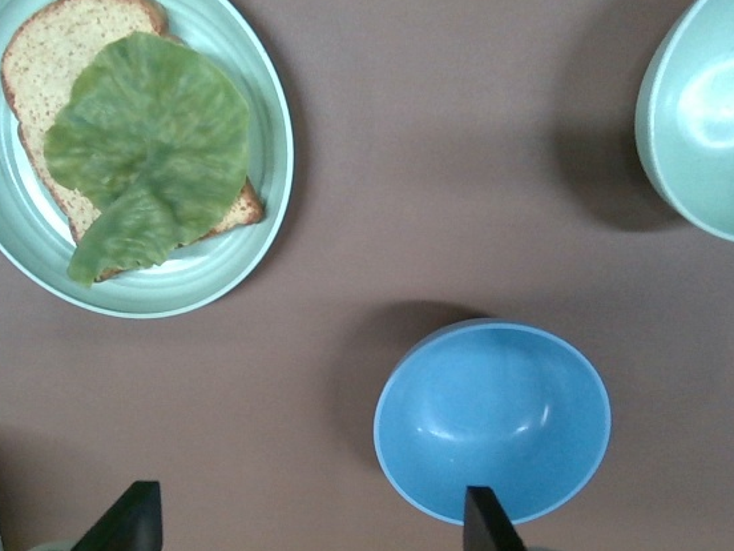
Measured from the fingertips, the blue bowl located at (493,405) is 20.8cm away.
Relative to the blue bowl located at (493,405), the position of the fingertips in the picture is lower.
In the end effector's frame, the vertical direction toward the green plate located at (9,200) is up.
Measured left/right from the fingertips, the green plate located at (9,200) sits 19.4cm left.
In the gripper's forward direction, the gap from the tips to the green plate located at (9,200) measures 15.6cm.
